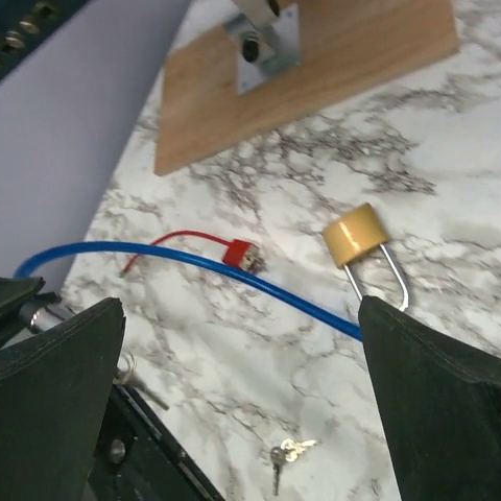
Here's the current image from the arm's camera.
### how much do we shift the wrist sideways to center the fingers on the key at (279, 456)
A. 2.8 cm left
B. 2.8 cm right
B

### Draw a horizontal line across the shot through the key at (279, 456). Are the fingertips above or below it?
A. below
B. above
B

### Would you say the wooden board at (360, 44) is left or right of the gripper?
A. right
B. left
A

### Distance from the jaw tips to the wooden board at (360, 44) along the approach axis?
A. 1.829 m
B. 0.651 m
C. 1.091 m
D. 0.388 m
D

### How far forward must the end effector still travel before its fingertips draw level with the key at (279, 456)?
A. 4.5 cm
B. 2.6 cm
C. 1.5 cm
B

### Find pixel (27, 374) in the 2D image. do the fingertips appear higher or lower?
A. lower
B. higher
B

